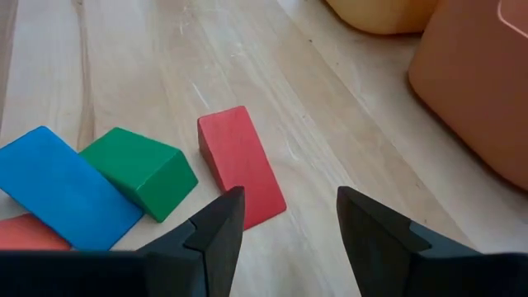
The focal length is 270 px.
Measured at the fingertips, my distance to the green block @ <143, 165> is 7.4 centimetres.
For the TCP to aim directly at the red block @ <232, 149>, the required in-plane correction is 2.9 centimetres left and 0.4 centimetres up.
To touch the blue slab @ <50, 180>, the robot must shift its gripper 10.8 centimetres left, 0.1 centimetres up and 1.2 centimetres forward.
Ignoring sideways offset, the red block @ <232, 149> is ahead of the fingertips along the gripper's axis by 4.2 centimetres.
